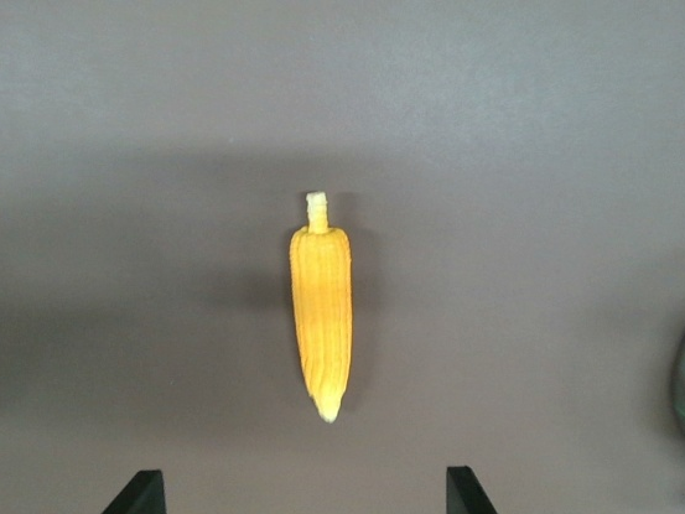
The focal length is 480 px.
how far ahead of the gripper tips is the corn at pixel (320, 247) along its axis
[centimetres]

approx. 22.7 centimetres

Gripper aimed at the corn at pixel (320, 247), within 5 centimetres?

no

